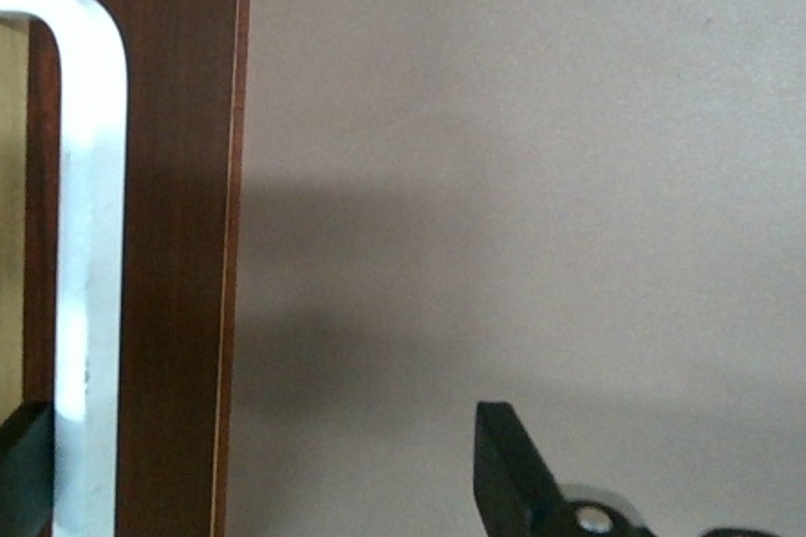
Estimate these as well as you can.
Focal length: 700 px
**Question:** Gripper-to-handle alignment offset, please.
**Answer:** Slide 3.3 centimetres left and 8.7 centimetres up.

